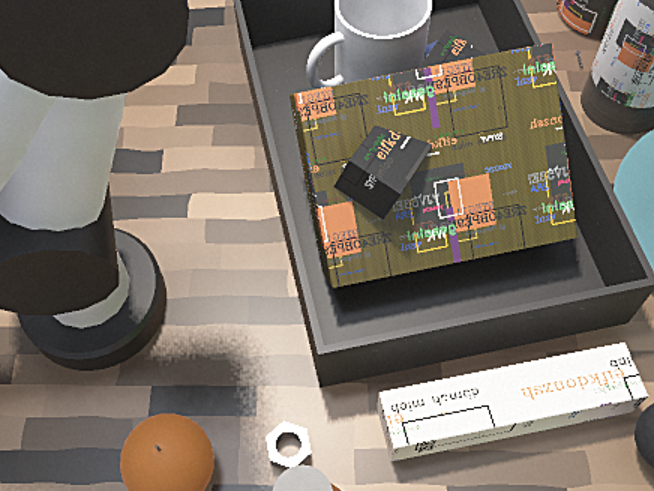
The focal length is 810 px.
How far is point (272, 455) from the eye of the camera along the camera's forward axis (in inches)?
24.38

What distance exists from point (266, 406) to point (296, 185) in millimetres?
212

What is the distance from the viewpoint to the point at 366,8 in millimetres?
782

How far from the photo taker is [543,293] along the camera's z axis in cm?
69.9

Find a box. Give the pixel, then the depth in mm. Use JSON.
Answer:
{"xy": [462, 179], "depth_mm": 651}

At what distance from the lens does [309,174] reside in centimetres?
64.3

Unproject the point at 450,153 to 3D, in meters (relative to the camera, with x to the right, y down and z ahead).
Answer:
(0.097, -0.072, 0.646)

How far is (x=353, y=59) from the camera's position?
0.74 metres

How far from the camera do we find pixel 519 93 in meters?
0.65

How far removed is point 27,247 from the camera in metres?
0.51

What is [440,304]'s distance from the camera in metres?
0.69

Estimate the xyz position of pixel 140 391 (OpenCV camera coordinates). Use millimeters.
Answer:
(-155, 121, 662)

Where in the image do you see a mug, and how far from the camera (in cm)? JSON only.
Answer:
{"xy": [375, 14], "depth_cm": 79.2}
